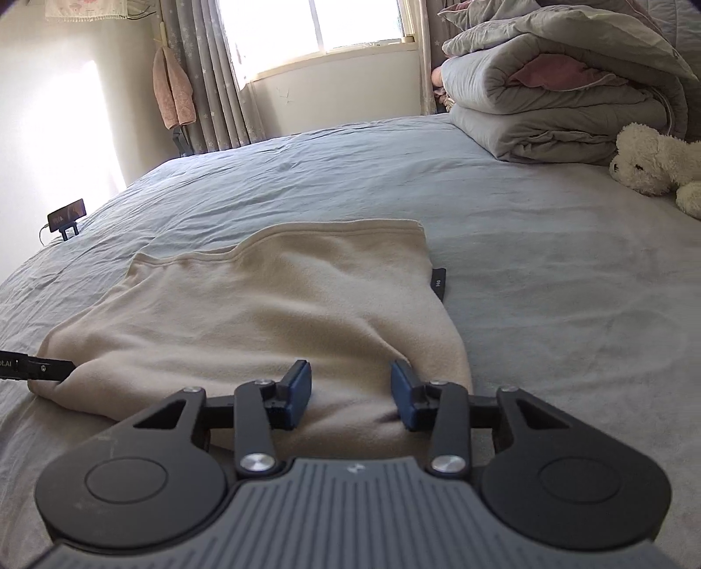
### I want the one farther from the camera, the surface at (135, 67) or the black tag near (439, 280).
the surface at (135, 67)

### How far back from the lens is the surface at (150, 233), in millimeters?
523 mm

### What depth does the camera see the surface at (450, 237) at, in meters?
0.303 m

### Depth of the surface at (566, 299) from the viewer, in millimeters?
204 mm

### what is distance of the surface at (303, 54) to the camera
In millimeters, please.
1999 mm

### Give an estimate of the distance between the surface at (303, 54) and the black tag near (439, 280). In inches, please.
100.7 in

